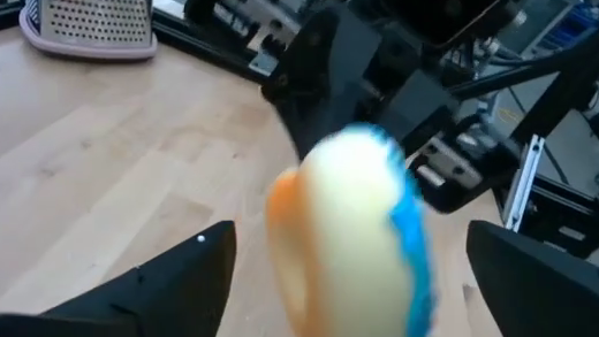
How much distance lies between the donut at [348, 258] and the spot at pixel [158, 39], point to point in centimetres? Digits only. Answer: 59.7
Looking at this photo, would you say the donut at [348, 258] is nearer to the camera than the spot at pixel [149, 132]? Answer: yes
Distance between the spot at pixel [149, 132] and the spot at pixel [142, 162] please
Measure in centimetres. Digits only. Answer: 5.1
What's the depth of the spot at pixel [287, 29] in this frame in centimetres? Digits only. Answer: 17.7
